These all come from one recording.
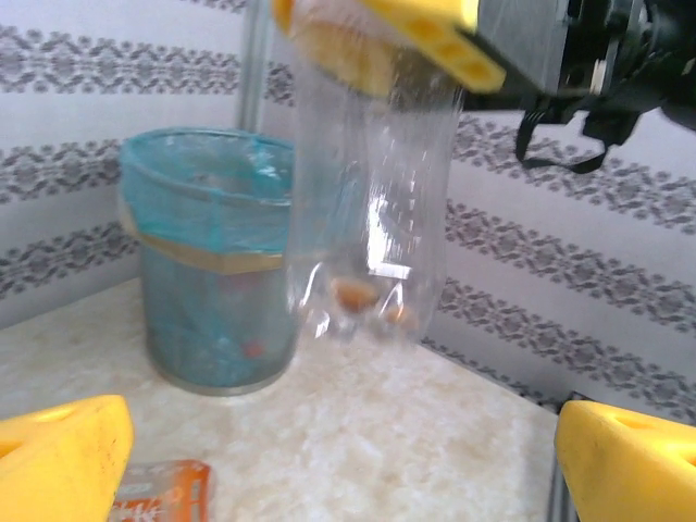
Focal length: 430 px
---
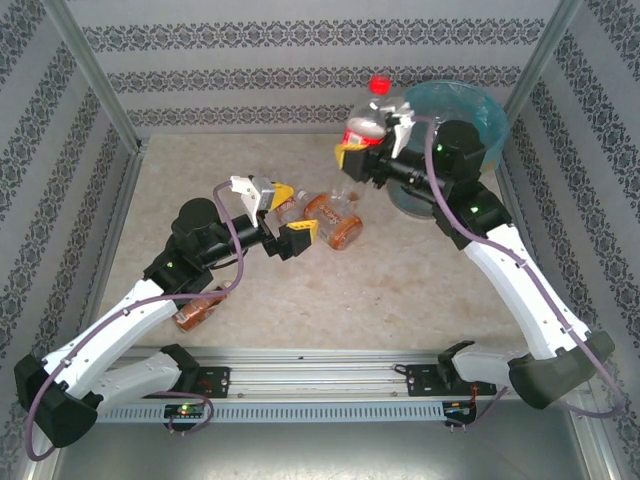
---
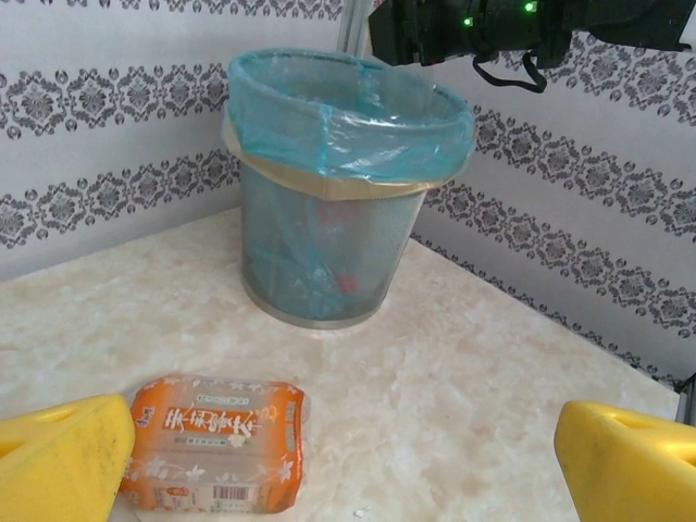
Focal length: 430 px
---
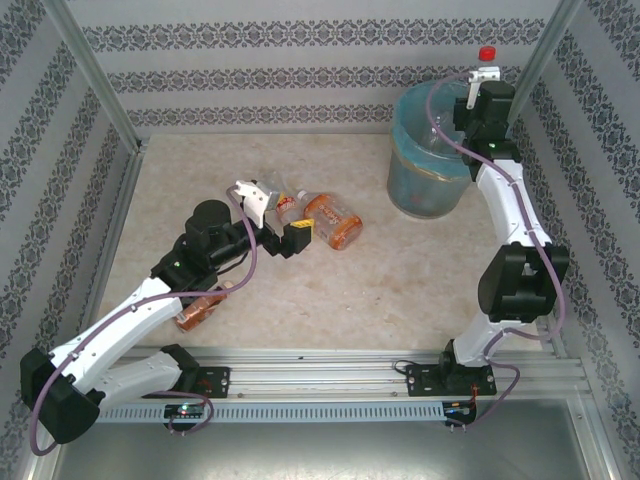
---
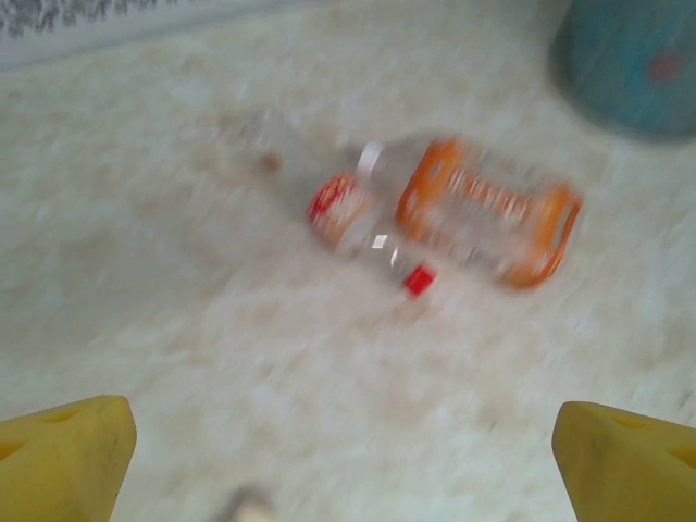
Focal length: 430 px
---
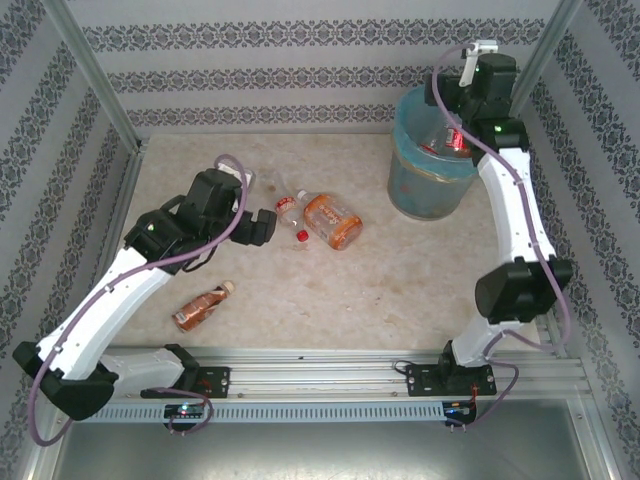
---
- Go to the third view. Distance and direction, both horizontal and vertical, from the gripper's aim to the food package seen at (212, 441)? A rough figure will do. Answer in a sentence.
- The horizontal and vertical correction to target the food package seen at (212, 441) is 4 inches left and 8 inches down.
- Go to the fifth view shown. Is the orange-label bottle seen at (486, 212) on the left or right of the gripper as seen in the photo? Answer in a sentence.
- Relative to the end effector, the orange-label bottle seen at (486, 212) falls on the right.
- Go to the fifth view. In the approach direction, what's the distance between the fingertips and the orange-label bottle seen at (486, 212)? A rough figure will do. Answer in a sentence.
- The remaining forward travel before the fingers are even with the orange-label bottle seen at (486, 212) is 11 inches.
